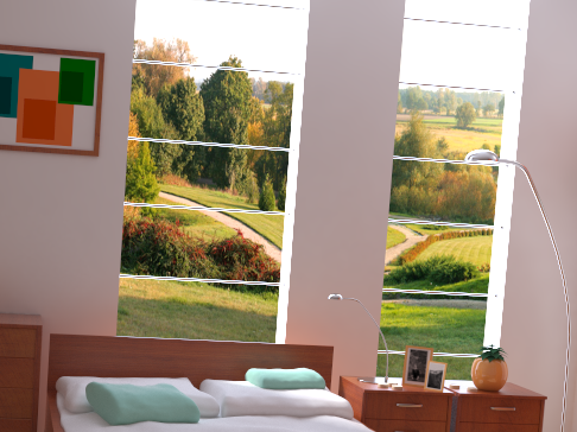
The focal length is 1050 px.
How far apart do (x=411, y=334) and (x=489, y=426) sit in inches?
103

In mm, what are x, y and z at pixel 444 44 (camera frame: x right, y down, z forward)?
(1084, -1201, 7691)

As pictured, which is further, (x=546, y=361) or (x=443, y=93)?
(x=443, y=93)

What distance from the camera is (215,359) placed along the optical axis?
5.19 metres

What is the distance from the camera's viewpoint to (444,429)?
503cm

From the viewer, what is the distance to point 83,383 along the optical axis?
4.57m

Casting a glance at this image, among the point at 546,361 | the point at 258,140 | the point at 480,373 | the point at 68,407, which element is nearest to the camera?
the point at 68,407

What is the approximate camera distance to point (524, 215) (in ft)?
19.2

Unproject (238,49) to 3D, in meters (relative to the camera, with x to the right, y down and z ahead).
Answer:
(-0.36, -1.18, 7.56)

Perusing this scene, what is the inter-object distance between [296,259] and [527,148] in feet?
4.57

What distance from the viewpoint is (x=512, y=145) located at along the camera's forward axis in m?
5.90

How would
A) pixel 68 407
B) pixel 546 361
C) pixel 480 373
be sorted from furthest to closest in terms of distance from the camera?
pixel 546 361, pixel 480 373, pixel 68 407

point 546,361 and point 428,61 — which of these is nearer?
point 546,361

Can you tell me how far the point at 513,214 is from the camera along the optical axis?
585 centimetres

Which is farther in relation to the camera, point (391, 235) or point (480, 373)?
point (391, 235)

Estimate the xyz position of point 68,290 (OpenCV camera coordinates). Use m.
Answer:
(-1.11, 0.37, 5.25)

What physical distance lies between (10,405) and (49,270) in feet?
2.49

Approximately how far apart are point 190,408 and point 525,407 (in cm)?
170

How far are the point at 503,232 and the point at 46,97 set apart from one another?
101 inches

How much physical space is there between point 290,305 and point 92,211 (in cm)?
115

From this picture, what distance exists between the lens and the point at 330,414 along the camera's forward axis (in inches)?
187

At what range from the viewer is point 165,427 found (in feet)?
13.7

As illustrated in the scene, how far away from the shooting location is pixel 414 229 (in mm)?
7702
